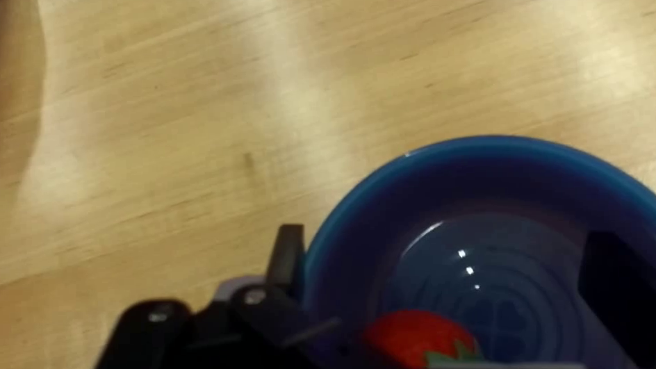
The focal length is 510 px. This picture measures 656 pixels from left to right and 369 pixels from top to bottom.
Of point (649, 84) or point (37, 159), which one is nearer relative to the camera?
point (649, 84)

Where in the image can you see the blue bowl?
(498,144)

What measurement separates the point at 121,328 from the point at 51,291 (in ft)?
0.575

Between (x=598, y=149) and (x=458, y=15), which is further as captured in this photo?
(x=458, y=15)

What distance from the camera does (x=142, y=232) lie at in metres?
0.242

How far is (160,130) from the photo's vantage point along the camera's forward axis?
24.7 centimetres

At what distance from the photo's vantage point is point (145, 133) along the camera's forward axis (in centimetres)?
24.9

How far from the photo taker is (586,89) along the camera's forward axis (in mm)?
199

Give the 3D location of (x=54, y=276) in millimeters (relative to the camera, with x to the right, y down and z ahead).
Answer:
(-131, 44, 251)

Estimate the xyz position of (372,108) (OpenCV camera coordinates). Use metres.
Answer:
(0.020, -0.033, 0.221)

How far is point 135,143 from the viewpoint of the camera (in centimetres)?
24.9

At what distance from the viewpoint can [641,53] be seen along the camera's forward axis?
0.643ft

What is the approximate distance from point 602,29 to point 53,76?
0.845 ft

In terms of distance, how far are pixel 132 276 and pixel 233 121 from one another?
0.281 feet

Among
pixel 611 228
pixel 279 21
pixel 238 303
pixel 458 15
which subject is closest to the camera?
pixel 238 303

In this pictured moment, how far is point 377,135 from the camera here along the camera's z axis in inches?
8.62

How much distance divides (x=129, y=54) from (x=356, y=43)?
0.114 meters

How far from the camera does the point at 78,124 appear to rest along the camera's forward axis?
25.9 cm
